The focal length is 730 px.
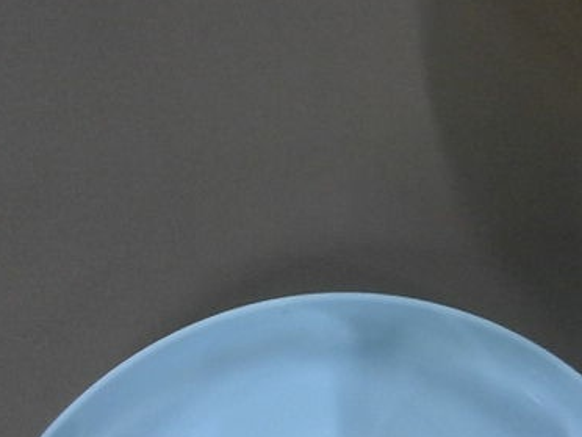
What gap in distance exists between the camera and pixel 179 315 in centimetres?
19.9

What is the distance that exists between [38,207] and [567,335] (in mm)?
148

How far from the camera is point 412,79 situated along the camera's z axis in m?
0.199

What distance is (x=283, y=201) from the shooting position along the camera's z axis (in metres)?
0.199

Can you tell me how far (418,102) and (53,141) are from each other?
99mm

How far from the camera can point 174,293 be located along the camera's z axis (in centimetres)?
19.9

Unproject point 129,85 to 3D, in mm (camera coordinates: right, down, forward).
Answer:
(-43, -36, 203)

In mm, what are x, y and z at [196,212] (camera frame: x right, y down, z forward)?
(-25, -2, 200)

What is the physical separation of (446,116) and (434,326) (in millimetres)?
59

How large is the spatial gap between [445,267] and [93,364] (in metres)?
0.099

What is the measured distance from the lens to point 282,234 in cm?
19.8

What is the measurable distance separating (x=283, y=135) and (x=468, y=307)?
0.069 metres

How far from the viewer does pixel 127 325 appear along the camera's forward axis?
0.199 metres

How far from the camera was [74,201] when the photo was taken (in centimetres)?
20.2

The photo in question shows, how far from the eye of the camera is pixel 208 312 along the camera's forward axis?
19.9 centimetres

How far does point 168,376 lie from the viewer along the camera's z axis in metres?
0.184

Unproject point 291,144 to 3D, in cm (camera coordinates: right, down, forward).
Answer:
(0.0, -2.0, 20.0)

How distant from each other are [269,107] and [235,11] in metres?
0.028
